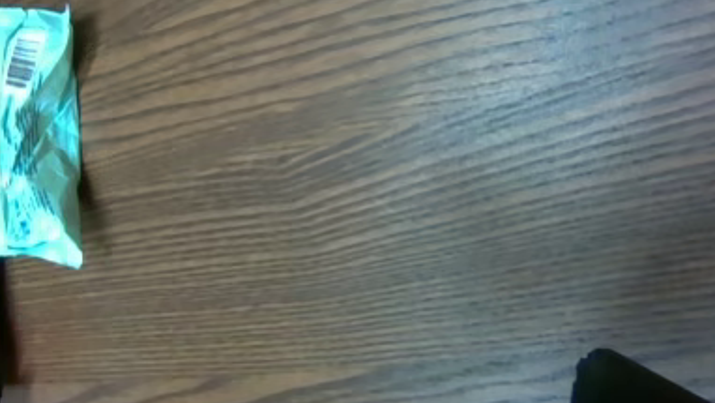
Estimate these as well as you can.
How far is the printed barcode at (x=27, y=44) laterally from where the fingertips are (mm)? Left by 124mm
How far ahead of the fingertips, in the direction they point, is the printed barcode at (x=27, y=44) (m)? About 0.208m
